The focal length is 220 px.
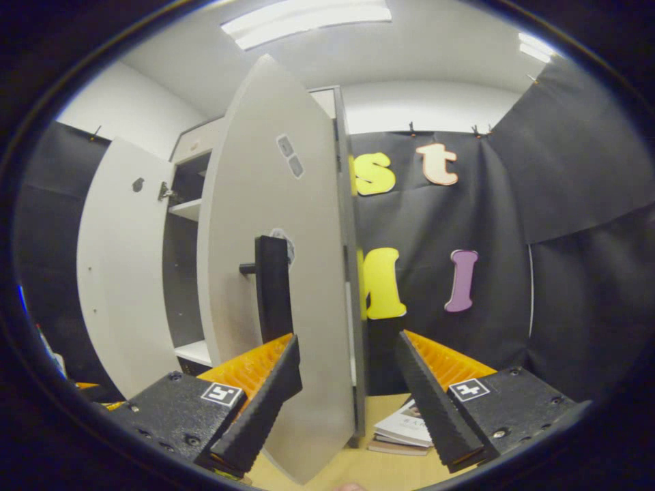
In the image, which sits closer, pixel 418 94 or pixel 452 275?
pixel 452 275

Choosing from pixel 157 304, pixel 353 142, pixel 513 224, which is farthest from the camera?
pixel 353 142

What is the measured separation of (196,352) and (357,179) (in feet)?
3.085

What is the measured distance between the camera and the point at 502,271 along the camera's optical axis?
67.8 centimetres

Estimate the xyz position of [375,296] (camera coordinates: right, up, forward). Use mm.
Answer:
(176, -215, 768)

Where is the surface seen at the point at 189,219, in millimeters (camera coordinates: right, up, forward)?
(-422, 92, 569)

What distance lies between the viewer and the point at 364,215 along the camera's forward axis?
0.858 metres

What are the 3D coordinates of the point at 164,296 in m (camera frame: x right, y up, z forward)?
(-0.434, -0.150, 0.448)

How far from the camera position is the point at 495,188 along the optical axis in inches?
29.03

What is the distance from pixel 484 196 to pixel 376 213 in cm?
50.6

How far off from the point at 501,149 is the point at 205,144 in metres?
1.233

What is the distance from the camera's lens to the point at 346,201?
0.364m

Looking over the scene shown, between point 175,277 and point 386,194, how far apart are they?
2.736 ft

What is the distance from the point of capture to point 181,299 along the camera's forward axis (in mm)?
508

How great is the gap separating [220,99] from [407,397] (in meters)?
2.836

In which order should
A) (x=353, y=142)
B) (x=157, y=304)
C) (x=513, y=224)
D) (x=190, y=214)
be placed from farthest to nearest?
(x=353, y=142), (x=513, y=224), (x=190, y=214), (x=157, y=304)

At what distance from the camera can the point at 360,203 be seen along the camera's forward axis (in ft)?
2.871

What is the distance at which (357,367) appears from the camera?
326mm

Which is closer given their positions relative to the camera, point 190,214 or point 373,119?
point 190,214

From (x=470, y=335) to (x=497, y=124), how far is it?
1174mm

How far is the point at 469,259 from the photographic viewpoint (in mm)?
732

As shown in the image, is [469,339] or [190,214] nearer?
[190,214]

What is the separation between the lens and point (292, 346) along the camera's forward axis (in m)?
0.129
